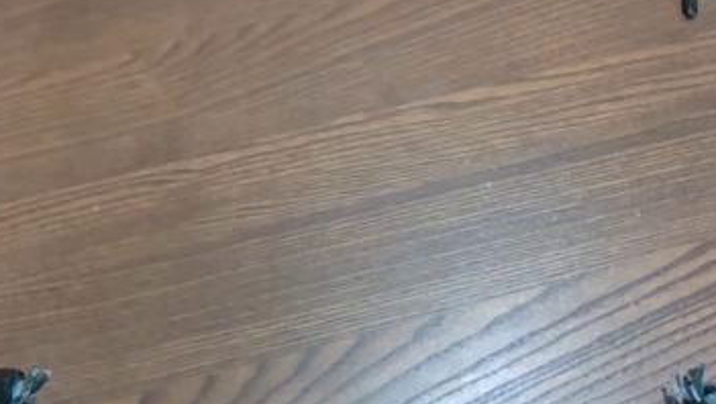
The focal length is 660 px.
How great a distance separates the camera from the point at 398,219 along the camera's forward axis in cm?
44.2

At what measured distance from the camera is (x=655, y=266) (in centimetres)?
41.1

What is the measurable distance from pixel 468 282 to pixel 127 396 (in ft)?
0.71

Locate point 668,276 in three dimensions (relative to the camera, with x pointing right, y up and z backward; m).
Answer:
(0.191, -0.046, -0.407)

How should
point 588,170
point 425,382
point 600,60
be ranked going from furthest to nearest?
point 600,60
point 588,170
point 425,382

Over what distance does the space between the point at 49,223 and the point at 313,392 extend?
222mm

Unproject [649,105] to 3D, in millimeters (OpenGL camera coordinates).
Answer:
(212, 71, -475)

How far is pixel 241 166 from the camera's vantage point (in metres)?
0.47

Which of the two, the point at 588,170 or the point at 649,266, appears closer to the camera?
the point at 649,266

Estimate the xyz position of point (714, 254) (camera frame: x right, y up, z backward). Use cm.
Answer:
(22.4, -3.3, -41.3)

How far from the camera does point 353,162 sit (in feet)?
1.53

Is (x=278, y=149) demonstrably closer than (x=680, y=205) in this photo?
No

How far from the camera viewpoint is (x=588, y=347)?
15.31 inches

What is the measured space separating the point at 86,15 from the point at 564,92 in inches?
15.89

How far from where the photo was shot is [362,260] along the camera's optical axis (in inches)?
16.85

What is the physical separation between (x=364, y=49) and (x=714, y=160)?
26.7 cm

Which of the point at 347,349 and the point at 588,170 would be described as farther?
the point at 588,170

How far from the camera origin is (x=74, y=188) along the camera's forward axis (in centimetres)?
47.3

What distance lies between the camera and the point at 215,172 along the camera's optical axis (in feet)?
1.55

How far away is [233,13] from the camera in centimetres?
55.6

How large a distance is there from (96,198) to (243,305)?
139mm

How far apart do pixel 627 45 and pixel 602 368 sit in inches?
10.16

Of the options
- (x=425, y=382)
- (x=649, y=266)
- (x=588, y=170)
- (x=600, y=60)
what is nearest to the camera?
(x=425, y=382)
